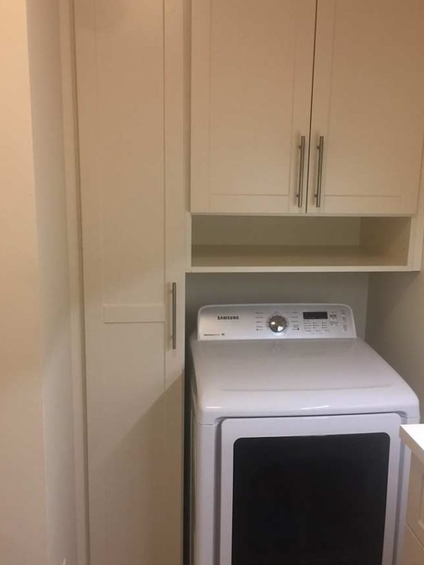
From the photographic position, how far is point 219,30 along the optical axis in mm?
1833

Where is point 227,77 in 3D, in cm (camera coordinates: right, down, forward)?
(5, -64, 187)

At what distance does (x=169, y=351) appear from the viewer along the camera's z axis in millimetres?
2036

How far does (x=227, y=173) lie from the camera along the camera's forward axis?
6.32ft

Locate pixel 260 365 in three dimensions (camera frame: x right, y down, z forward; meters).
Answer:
(0.16, 0.27, 1.95)

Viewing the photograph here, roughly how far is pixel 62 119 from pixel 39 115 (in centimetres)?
37

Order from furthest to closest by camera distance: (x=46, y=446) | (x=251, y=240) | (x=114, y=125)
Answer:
(x=251, y=240) → (x=114, y=125) → (x=46, y=446)

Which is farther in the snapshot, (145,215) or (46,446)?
(145,215)

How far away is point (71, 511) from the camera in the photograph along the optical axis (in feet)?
6.71

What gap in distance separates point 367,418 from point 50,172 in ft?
3.74

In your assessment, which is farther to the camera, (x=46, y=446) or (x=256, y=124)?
(x=256, y=124)

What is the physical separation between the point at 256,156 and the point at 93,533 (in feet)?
4.67

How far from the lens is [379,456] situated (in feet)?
5.86

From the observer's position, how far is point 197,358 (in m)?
2.02

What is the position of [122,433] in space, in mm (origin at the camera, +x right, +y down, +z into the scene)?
(-307, 519, 2077)

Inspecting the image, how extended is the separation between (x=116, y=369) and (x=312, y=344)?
2.33ft

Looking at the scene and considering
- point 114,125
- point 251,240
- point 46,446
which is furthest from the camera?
point 251,240

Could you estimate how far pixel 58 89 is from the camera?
1.77m

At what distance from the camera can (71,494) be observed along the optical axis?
2052mm

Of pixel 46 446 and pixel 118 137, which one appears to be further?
pixel 118 137

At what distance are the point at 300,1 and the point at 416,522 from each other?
1.52 metres

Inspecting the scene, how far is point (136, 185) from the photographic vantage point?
1910 mm

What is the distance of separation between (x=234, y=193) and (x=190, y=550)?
1.27m
